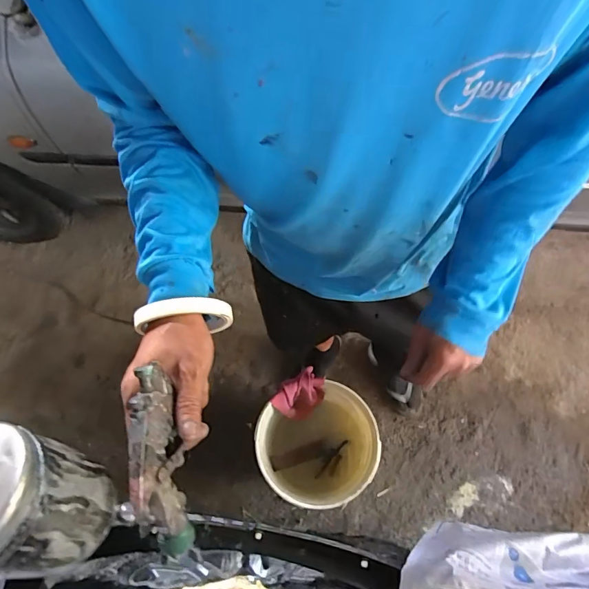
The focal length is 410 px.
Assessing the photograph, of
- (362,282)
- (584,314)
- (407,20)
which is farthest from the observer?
(584,314)

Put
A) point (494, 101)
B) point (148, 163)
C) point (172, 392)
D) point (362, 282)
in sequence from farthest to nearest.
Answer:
point (362, 282) > point (148, 163) > point (172, 392) > point (494, 101)

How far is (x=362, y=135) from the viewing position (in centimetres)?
31.8

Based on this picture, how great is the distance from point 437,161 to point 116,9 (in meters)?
0.255

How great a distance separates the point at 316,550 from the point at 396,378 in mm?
740

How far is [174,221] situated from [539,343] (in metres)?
1.430

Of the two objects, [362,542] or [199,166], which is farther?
[362,542]

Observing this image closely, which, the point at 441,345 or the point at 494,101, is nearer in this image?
the point at 494,101

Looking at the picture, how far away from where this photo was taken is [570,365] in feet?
4.503

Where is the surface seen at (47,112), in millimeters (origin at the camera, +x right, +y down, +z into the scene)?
(-580, -427, 963)

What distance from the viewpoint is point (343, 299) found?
0.659 m

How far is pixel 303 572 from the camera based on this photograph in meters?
0.848

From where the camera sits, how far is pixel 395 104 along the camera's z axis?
0.290 metres

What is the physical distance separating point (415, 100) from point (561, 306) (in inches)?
58.41

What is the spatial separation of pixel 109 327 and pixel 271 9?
1449 mm

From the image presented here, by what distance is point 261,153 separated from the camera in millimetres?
364

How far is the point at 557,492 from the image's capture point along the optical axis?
123.7cm

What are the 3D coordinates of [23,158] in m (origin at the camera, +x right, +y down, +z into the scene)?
(-0.720, -0.362, 1.093)

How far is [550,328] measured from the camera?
144.9 cm

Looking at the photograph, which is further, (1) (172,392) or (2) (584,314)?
(2) (584,314)

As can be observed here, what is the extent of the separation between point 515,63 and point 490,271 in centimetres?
23.9

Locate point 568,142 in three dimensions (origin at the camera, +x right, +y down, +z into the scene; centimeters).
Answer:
(24.3, -13.5, 36.5)

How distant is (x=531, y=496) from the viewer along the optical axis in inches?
48.71
